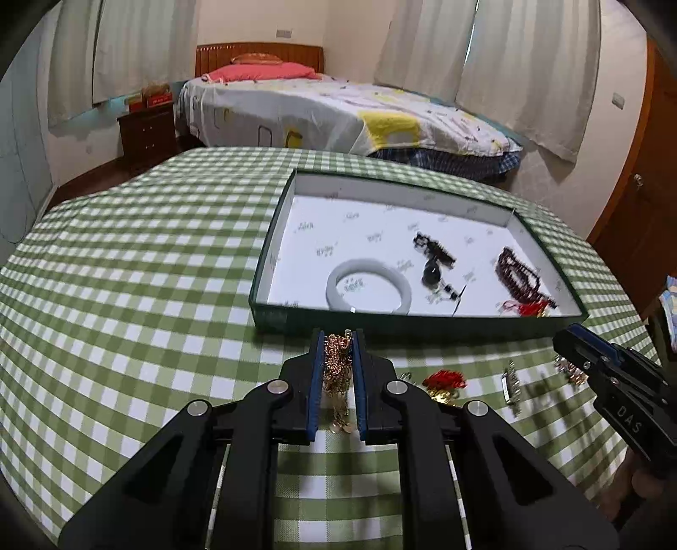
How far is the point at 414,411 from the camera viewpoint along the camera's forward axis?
62 millimetres

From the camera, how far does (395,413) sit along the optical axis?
0.066 metres

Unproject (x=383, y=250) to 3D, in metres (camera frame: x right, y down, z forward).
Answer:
(0.044, -0.023, 0.259)

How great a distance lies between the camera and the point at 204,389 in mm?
137

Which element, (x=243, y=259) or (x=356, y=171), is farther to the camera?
(x=356, y=171)

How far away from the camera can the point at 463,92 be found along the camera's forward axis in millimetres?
1349

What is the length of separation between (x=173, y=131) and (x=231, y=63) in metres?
0.825

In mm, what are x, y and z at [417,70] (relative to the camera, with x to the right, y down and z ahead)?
(587, -1519, 1461)

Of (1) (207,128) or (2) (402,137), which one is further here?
(1) (207,128)

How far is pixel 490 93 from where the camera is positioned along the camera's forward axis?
1183mm

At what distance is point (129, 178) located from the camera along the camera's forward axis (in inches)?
54.47

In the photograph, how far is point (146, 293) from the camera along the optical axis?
179mm

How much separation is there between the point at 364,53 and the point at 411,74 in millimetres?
682

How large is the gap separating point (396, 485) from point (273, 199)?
12.29 inches

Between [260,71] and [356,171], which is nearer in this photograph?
[356,171]

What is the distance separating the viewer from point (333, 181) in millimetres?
311

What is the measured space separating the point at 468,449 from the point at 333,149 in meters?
0.614
